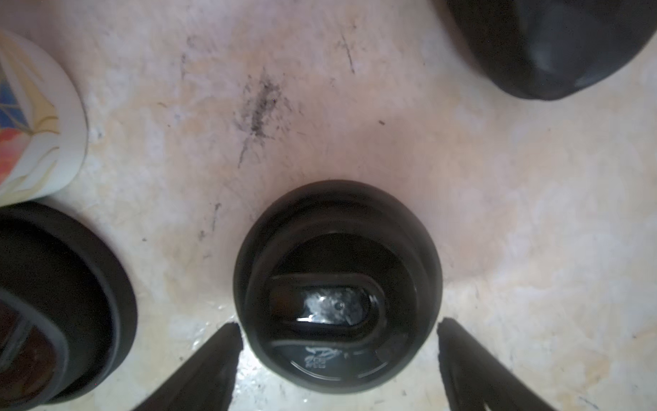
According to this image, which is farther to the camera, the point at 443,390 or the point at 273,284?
the point at 443,390

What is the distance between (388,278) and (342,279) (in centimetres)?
1.7

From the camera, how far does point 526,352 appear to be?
117 millimetres

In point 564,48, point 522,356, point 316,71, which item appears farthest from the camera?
point 522,356

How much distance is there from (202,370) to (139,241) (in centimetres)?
6.7

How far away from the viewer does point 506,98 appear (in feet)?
0.310

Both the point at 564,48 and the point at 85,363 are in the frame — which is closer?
the point at 564,48

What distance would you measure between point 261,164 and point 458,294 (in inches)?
4.16

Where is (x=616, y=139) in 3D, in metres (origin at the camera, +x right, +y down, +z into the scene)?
(0.121, -0.026, 0.096)

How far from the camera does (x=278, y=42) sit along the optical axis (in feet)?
0.299

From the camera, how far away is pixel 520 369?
12.0cm

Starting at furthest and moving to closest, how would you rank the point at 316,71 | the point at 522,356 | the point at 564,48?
the point at 522,356
the point at 316,71
the point at 564,48

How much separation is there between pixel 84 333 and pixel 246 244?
0.244ft

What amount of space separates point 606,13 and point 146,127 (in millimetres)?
153

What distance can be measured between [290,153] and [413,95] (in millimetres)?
54

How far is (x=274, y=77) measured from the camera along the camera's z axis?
0.306 ft

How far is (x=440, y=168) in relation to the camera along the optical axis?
3.96 inches

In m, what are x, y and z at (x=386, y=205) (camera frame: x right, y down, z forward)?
(0.024, 0.000, 0.099)

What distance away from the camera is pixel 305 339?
9.0 cm

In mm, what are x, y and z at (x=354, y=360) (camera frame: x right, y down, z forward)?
(10, 56, 93)

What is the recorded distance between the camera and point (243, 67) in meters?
0.093

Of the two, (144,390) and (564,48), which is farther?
(144,390)

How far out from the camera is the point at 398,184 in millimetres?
102
